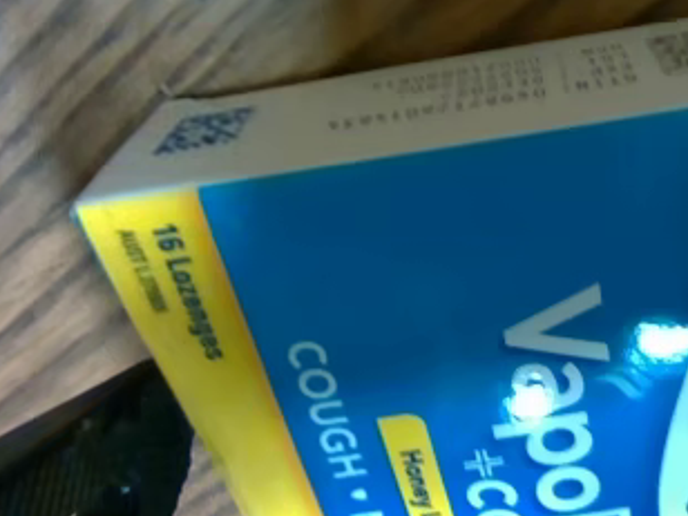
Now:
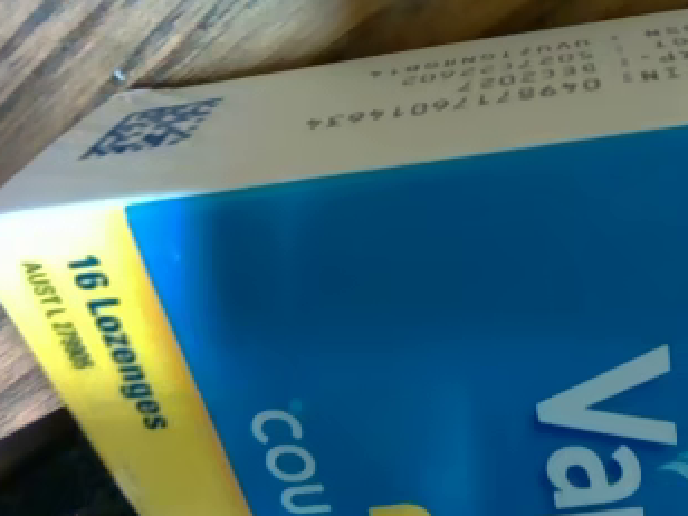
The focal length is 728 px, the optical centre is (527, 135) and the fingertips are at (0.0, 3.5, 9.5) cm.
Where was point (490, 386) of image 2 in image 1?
[463, 313]
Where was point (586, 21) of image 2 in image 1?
[539, 40]
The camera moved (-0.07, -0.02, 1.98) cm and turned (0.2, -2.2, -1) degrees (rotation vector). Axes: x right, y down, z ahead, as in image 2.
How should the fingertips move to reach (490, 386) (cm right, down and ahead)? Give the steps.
In image 1: (463, 313)
Lens distortion: small
Corrected for the turn = (463, 313) rotated by (-0.2, 2.2, 1) degrees = (488, 314)
Disparity in y = 314 − 386 = -72 px
Pixels from centre = 314 − 135 = 179 px
Depth = (focal length × move down − pixels from centre × move ahead) ÷ disparity = (728 × (-0.02) − 179 × 1.98) ÷ (-72) = (-14.56 − 354.42) ÷ (-72) = -368.98 ÷ (-72) = 5.1 cm
Right of the camera = (x − centre x) × depth ÷ focal length = (490 − 527) × 5.1 ÷ 728 = -0.3 cm
Down from the camera = (y − centre y) × depth ÷ focal length = (386 − 135) × 5.1 ÷ 728 = 1.8 cm
From the fingertips = (right, down, depth) − fingertips = (-0.3, 1.8, 5.1) − (0.0, 3.5, 9.5) = (-0.3, -1.7, -4.4) cm
Between the fingers? no
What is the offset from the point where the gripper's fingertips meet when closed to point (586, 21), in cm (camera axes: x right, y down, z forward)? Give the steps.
In image 1: (539, 40)
Lens distortion: small
Corrected for the turn = (539, 40) rotated by (-0.2, 2.2, 1) degrees = (569, 43)
Disparity in y = 43 − 21 = 22 px
Pixels from centre = 43 − 135 = -92 px
Depth = (focal length × move down − pixels from centre × move ahead) ÷ disparity = (728 × (-0.02) − (-92) × 1.98) ÷ 22 = (-14.56 − (-182.16)) ÷ 22 = 167.6 ÷ 22 = 7.6 cm
Right of the camera = (x − centre x) × depth ÷ focal length = (586 − 527) × 7.6 ÷ 728 = 0.6 cm
Down from the camera = (y − centre y) × depth ÷ focal length = (21 − 135) × 7.6 ÷ 728 = -1.2 cm
From the fingertips = (right, down, depth) − fingertips = (0.6, -1.2, 7.6) − (0.0, 3.5, 9.5) = (0.6, -4.7, -1.9) cm
Between the fingers? no
